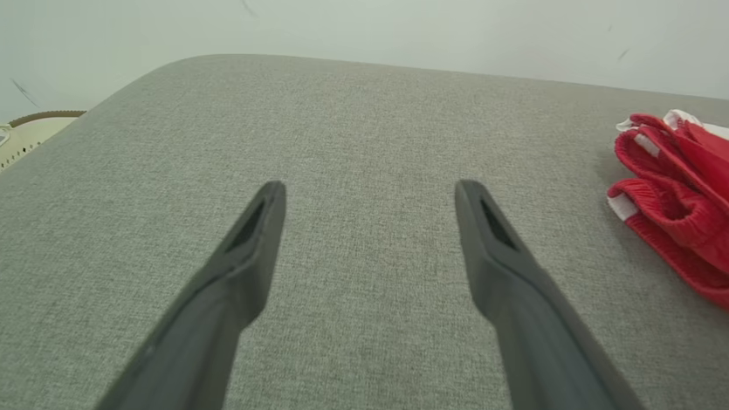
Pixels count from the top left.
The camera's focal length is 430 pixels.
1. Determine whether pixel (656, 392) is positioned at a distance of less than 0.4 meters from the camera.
Yes.
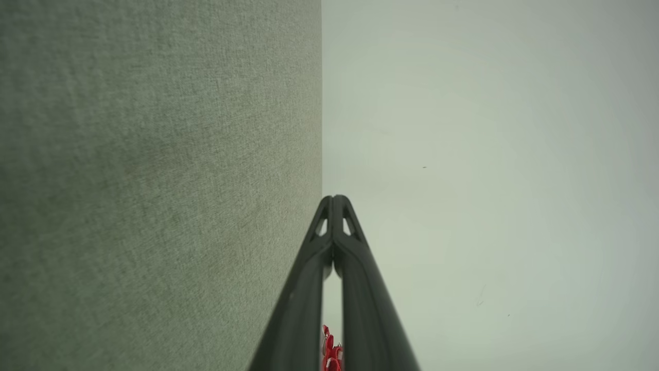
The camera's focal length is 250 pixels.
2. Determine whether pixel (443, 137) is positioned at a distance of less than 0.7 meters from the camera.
Yes.
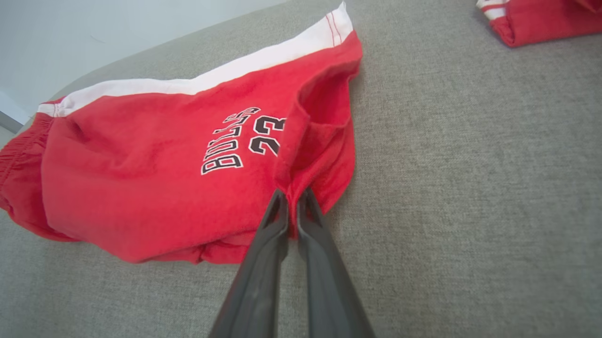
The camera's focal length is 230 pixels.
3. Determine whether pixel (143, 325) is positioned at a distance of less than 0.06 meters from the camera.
No.
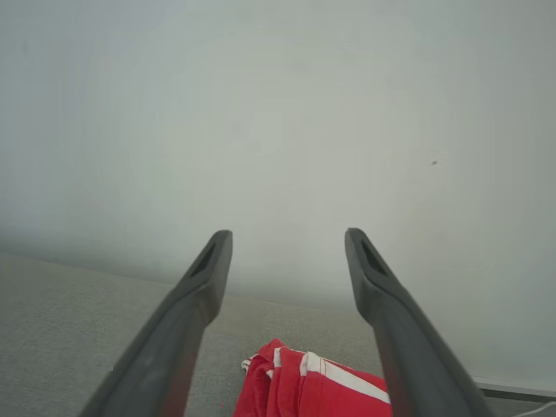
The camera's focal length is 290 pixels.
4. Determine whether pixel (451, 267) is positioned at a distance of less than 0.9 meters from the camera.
Yes.
